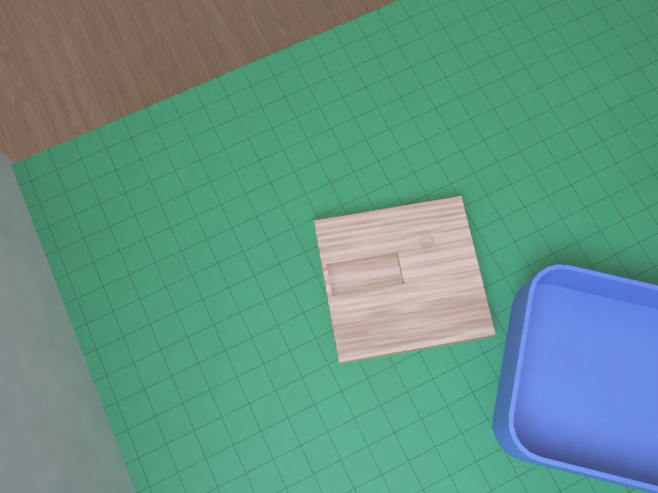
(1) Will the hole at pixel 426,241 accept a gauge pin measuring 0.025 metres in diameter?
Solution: no
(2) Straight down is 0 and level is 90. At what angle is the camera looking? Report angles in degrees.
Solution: around 17 deg
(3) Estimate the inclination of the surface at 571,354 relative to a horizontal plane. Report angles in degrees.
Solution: around 0 deg
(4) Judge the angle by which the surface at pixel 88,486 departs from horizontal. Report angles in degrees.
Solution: around 90 deg
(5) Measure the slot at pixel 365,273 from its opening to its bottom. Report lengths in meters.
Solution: around 0.013 metres
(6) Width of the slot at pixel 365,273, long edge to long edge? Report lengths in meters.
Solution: around 0.038 metres
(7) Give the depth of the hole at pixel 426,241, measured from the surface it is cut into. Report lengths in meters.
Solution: around 0.003 metres
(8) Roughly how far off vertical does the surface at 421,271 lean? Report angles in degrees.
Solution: around 90 deg
